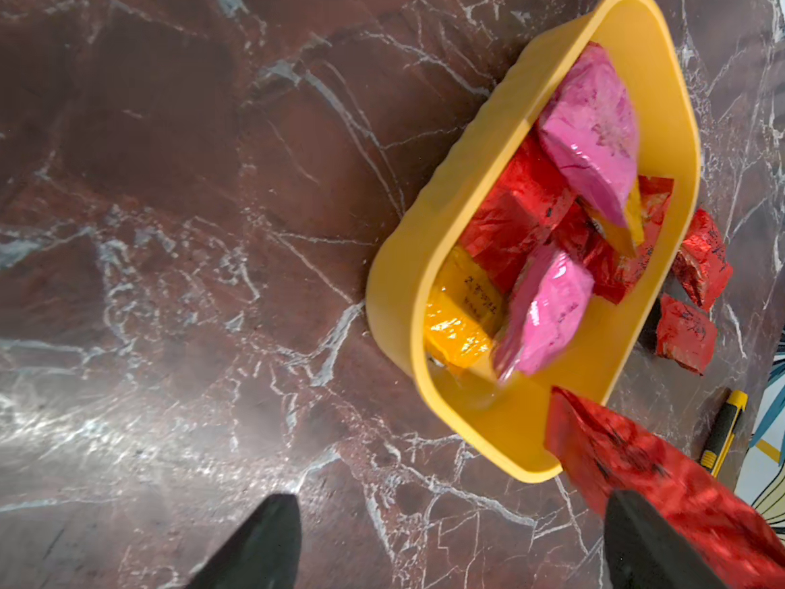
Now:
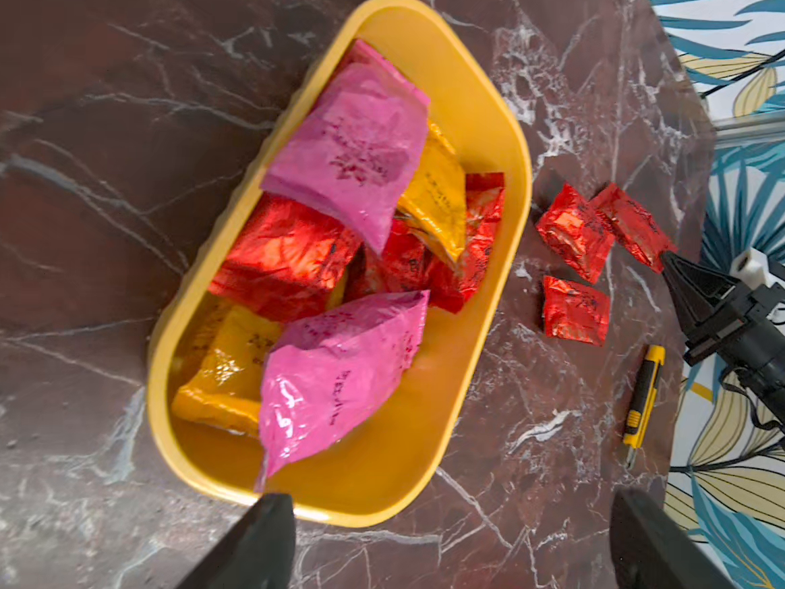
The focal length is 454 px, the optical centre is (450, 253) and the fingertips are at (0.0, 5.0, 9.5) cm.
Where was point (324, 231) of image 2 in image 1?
[544, 194]
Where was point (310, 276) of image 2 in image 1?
[527, 234]
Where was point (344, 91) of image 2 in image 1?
[594, 67]
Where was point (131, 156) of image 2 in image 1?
[384, 94]
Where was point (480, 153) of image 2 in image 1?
[653, 157]
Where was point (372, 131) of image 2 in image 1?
[610, 110]
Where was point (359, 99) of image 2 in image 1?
[603, 78]
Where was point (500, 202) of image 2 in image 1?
[665, 207]
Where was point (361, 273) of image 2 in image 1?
[543, 244]
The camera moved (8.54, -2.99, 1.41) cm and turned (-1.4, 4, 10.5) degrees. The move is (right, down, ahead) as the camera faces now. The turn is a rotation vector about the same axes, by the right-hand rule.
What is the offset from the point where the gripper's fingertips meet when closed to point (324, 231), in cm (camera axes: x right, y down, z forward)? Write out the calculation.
Same point in image 1: (544, 194)
Lens distortion: small
Without the rotation = (544, 194) rotated by (1.4, -4, -10.5) degrees = (499, 170)
Disparity in x = 499 - 324 = 175 px
Pixels from centre = 499 - 450 = 49 px
Depth = (focal length * move right - pixels from centre * move ahead) / disparity = (454 * 8.54 - 49 * 1.41) / 175 = (3877.16 - 69.09) / 175 = 3808.07 / 175 = 21.8 cm
Right of the camera = (x - centre x) * depth / focal length = (324 - 450) * 21.8 / 454 = -6.1 cm
Down from the camera = (y - centre y) * depth / focal length = (231 - 253) * 21.8 / 454 = -1.1 cm
From the fingertips = (right, down, depth) - fingertips = (-6.1, -1.1, 21.8) - (0.0, 5.0, 9.5) = (-6.1, -6.1, 12.3) cm
Would closing now pinch that exact spot? no
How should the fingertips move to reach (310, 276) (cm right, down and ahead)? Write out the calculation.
Same point in image 1: (527, 234)
Lens distortion: small
Without the rotation = (527, 234) rotated by (1.4, -4, -10.5) degrees = (489, 212)
Disparity in x = 489 - 310 = 179 px
Pixels from centre = 489 - 450 = 39 px
Depth = (focal length * move right - pixels from centre * move ahead) / disparity = (454 * 8.54 - 39 * 1.41) / 179 = (3877.16 - 54.99) / 179 = 3822.17 / 179 = 21.4 cm
Right of the camera = (x - centre x) * depth / focal length = (310 - 450) * 21.4 / 454 = -6.6 cm
Down from the camera = (y - centre y) * depth / focal length = (276 - 253) * 21.4 / 454 = 1.1 cm
From the fingertips = (right, down, depth) - fingertips = (-6.6, 1.1, 21.4) - (0.0, 5.0, 9.5) = (-6.6, -3.9, 11.9) cm
Would closing now pinch that exact spot? no
